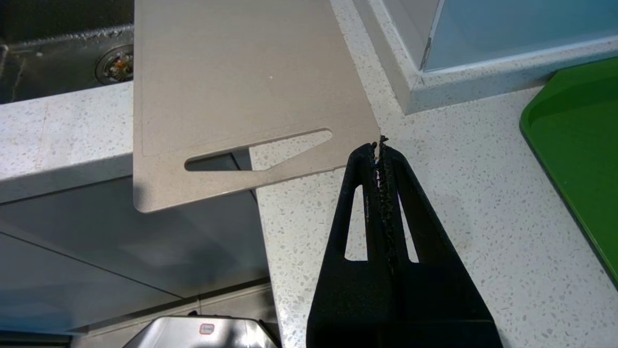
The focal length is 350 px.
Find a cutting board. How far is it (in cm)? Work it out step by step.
Pixel: (248, 82)
Endpoints: (134, 93), (364, 93)
Size in the image = 364 - 134 = 230 px
True size ≈ 26.1 cm
Distance = focal length * true size / size in the image = 350 * 26.1 / 230 = 39.7 cm
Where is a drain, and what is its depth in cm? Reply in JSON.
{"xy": [115, 64], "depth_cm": 72.4}
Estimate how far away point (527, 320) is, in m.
0.281
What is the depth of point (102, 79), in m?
0.709
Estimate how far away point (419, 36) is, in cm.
32.2
